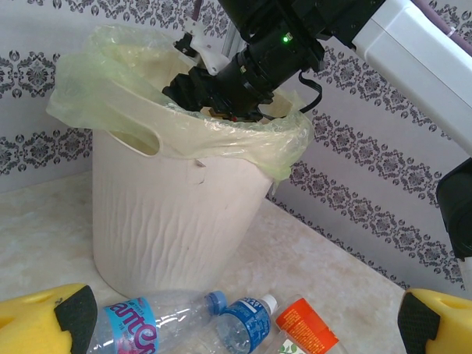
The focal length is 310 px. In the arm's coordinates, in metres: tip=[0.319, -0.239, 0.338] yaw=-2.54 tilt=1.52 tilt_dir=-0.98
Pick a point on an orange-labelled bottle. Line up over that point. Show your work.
Orange-labelled bottle: at (308, 328)
Going straight down, the gripper lands: below the image
Offset right in the image ~ 0.176 m
Offset up in the image ~ 0.212 m
Image right, in the arm's axes = (cos(yaw), sin(yaw)) = (cos(-2.54), sin(-2.54)) = (-0.824, -0.566)
Image up, in the arm's axes = (-sin(yaw), cos(yaw)) = (0.566, -0.824)
Move = offset right * image right + offset up * image up = 0.176 * (-0.824, -0.566) + 0.212 * (0.566, -0.824) = (-0.025, -0.274) m
New position = tip + move = (0.319, -0.239) + (-0.025, -0.274) = (0.294, -0.513) m
Length of the move = sqrt((-0.025)**2 + (-0.274)**2) = 0.275 m
Lined up already (within 0.02 m)? 0.275 >= 0.02, so no
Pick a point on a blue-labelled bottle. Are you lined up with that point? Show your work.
Blue-labelled bottle: at (250, 323)
Going straight down, the gripper lands: below the image
Offset right in the image ~ 0.089 m
Offset up in the image ~ 0.195 m
Image right, in the arm's axes = (cos(yaw), sin(yaw)) = (cos(-2.54), sin(-2.54)) = (-0.824, -0.566)
Image up, in the arm's axes = (-sin(yaw), cos(yaw)) = (0.566, -0.824)
Move = offset right * image right + offset up * image up = 0.089 * (-0.824, -0.566) + 0.195 * (0.566, -0.824) = (0.037, -0.211) m
New position = tip + move = (0.319, -0.239) + (0.037, -0.211) = (0.356, -0.450) m
Length of the move = sqrt(0.037**2 + (-0.211)**2) = 0.214 m
Lined up (within 0.02 m)? 0.214 >= 0.02, so no
